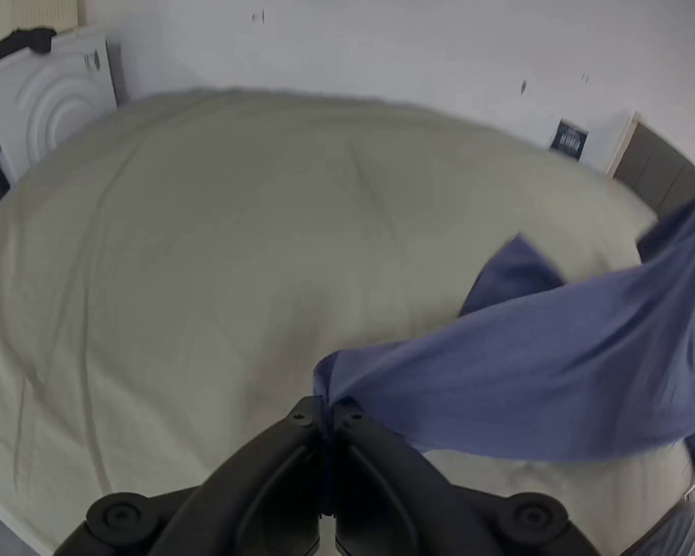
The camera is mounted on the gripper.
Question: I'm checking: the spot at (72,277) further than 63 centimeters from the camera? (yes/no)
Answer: No

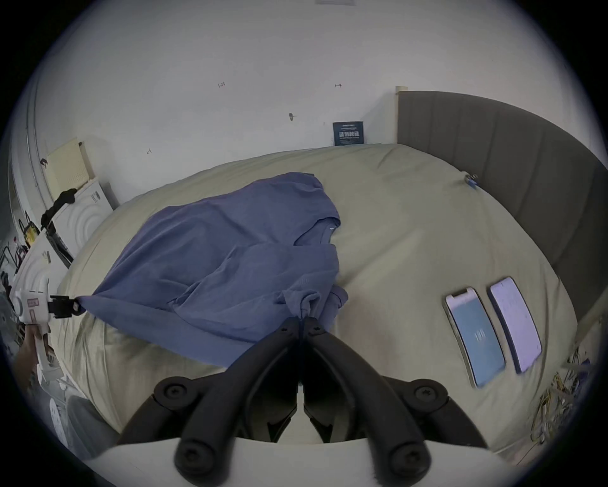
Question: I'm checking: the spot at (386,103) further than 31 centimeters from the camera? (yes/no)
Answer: Yes

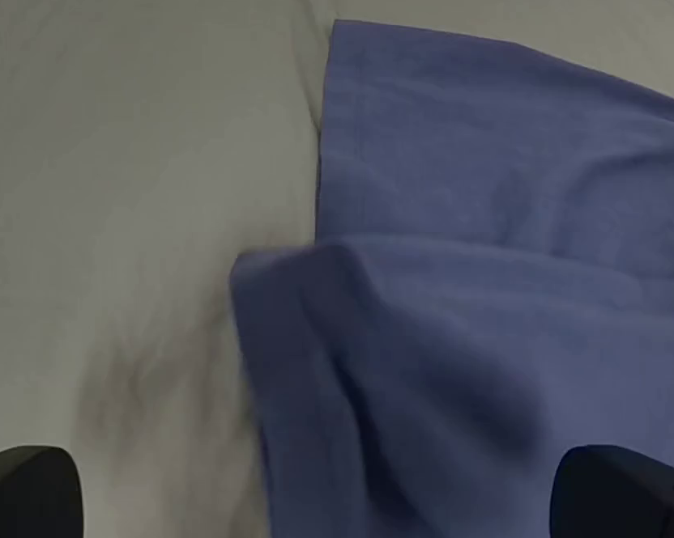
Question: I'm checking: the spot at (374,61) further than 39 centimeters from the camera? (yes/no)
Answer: No

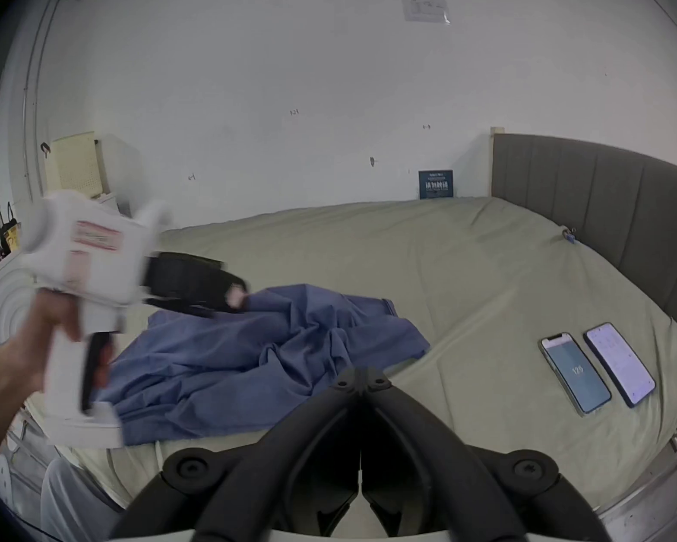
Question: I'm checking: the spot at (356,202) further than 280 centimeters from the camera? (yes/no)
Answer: No

